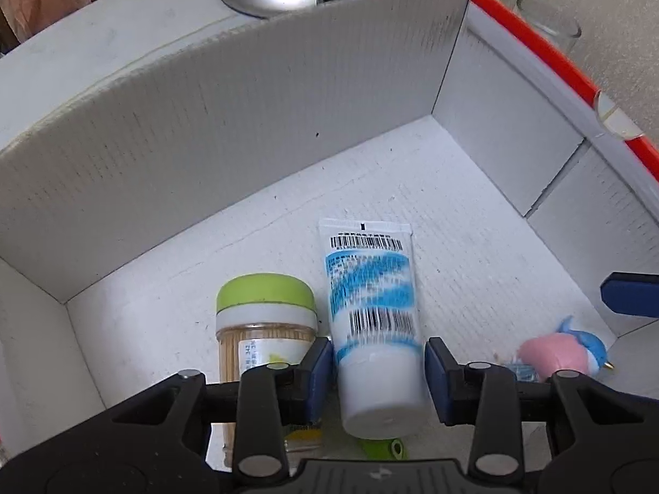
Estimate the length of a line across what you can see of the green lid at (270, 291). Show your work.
True size ≈ 4.1 cm
Opposite edges: (218, 292), (312, 291)
Size in the image = √((312 - 218)² + (292 - 291)²) = 94 px
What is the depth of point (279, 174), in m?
0.23
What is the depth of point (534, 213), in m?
0.24
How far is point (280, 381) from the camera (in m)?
0.10
